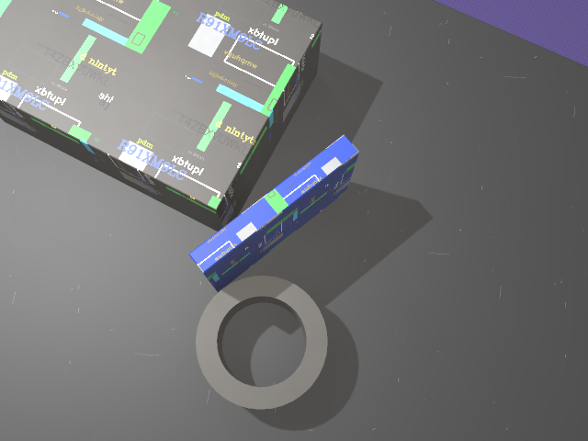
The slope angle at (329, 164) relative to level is 0°.
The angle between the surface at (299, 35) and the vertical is 90°.
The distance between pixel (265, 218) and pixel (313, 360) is 5 inches.
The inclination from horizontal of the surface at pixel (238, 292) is 0°.
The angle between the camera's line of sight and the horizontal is 76°.
